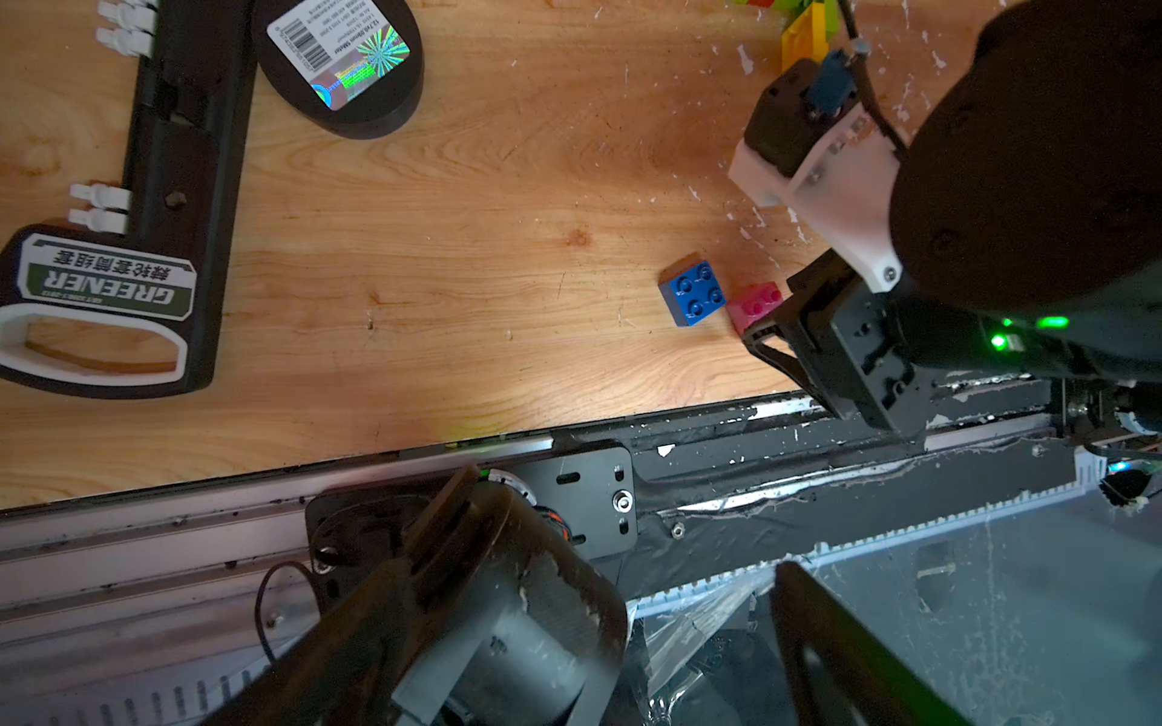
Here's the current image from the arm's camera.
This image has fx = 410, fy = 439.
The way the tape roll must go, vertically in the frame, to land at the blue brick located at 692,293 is down.
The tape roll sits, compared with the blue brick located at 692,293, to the left in the photo.
